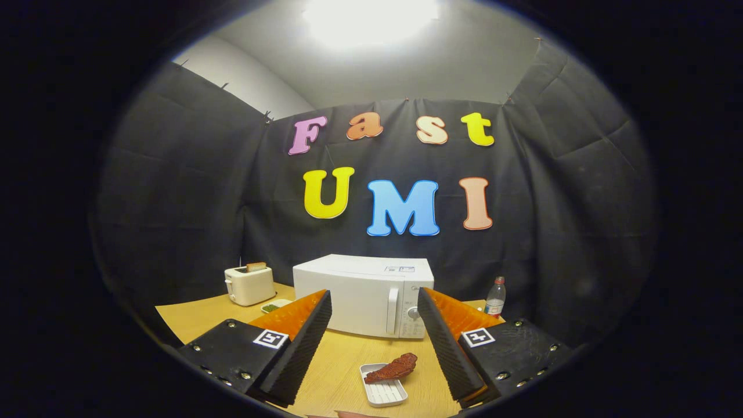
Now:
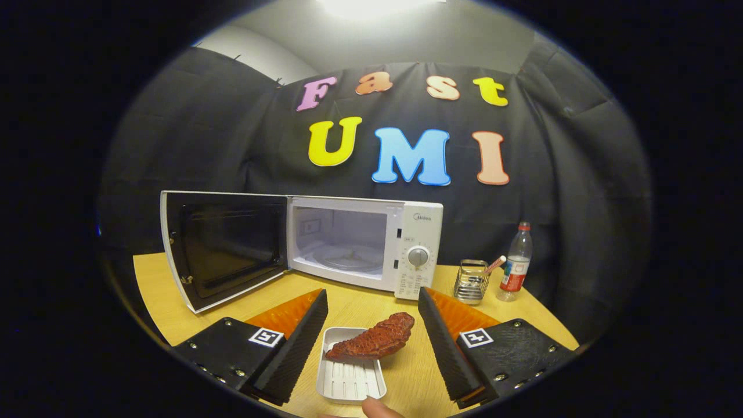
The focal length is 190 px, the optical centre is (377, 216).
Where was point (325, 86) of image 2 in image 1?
[315, 127]
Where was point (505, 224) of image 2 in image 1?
[488, 263]
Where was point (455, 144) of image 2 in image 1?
[444, 194]
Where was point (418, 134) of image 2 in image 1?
[409, 186]
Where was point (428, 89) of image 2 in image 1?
[417, 133]
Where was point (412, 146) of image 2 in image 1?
[403, 199]
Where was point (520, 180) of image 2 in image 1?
[503, 221]
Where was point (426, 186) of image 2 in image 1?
[417, 237]
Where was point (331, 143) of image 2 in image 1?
[326, 195]
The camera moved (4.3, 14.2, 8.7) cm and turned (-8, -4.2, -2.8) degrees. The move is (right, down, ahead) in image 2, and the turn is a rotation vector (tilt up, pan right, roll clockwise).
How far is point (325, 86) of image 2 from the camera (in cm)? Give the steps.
Match in image 1: (315, 127)
Lens distortion: too large to triangulate
Depth ≈ 94.6 cm
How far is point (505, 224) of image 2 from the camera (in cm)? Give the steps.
Match in image 1: (488, 263)
Lens distortion: too large to triangulate
Depth ≈ 68.4 cm
